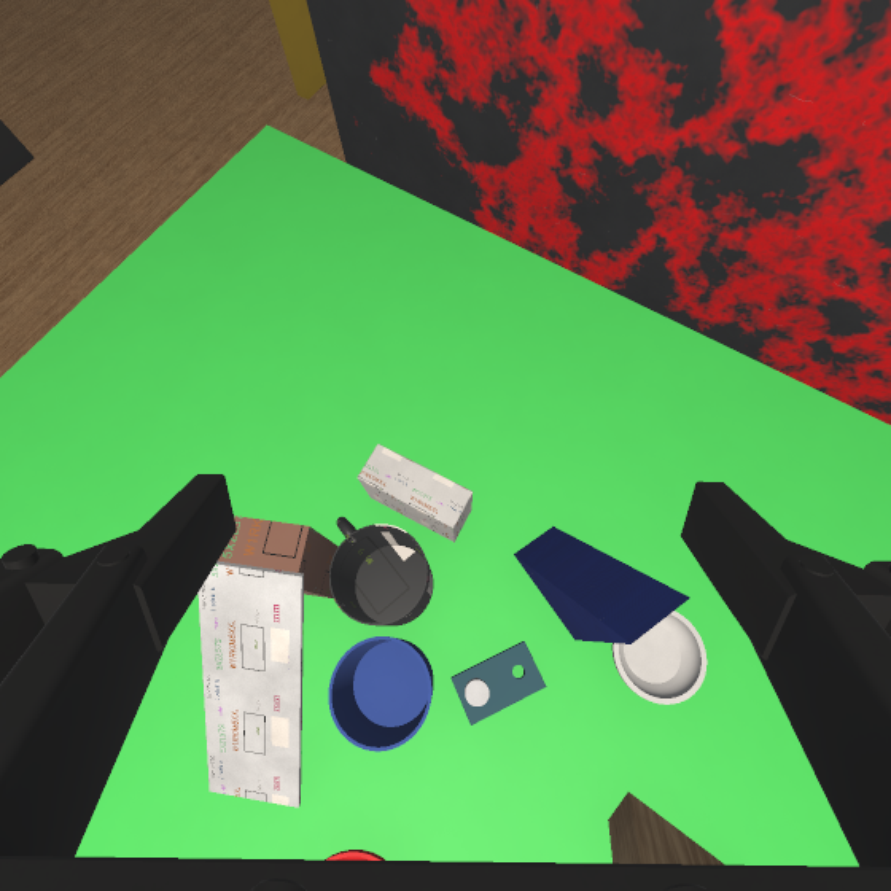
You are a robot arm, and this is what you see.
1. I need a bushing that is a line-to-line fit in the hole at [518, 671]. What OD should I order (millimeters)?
12
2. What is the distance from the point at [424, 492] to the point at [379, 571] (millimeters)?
109
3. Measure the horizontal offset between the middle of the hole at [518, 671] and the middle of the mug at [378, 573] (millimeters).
147
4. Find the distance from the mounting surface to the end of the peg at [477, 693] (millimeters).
19
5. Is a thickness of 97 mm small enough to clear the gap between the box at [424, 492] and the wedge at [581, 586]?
No.
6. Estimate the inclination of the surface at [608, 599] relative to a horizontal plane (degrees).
60
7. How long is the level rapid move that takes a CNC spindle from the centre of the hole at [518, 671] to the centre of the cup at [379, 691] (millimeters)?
121
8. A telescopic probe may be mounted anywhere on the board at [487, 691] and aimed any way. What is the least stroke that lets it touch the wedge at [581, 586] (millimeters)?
42
